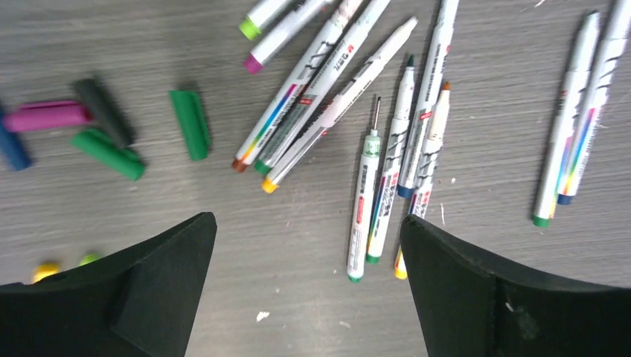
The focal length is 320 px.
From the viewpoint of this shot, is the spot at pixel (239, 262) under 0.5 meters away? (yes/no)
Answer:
Yes
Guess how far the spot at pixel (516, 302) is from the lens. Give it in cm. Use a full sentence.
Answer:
In camera coordinates, the spot at pixel (516, 302) has a depth of 6.6 centimeters.
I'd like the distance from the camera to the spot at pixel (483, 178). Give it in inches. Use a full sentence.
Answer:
The range from the camera to the spot at pixel (483, 178) is 8.3 inches.
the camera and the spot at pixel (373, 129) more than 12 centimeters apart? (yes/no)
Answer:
Yes
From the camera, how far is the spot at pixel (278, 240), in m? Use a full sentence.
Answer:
The range from the camera to the spot at pixel (278, 240) is 0.223 meters.
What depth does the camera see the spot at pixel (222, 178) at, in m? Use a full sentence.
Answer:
The camera sees the spot at pixel (222, 178) at a depth of 0.205 meters.
